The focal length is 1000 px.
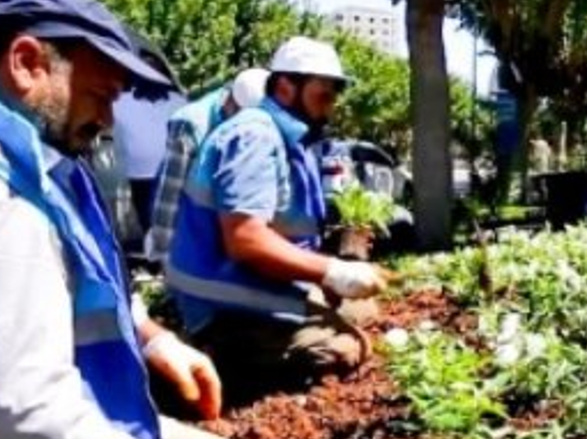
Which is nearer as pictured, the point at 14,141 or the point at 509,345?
the point at 14,141

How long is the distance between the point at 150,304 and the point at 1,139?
3932 millimetres

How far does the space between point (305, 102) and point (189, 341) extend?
1.09 metres

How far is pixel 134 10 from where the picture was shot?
69.2 feet

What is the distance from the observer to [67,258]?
7.05ft

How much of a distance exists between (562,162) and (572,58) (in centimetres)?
823

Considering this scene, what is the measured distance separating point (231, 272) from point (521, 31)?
15.8 meters

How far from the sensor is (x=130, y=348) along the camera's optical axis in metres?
2.27

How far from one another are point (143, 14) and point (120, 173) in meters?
12.4

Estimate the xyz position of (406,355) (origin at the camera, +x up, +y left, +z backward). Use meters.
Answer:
(-0.42, -0.35, -3.09)

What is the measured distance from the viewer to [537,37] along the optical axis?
18521 mm

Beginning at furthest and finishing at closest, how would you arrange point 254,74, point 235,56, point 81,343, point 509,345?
point 235,56 → point 254,74 → point 509,345 → point 81,343

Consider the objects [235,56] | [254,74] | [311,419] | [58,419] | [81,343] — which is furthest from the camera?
[235,56]

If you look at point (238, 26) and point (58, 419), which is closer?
point (58, 419)

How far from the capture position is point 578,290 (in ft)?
10.6

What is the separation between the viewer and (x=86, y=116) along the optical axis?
2313 millimetres

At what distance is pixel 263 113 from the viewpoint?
3893 millimetres

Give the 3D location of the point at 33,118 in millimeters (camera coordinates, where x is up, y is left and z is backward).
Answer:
(207, 526, -2208)

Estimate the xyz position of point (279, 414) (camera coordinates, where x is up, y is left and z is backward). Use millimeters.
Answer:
(-673, 42, -3467)

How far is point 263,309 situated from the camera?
152 inches

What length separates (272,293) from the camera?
151 inches

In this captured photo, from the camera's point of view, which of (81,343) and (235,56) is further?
(235,56)

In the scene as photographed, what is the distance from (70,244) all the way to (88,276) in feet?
0.28
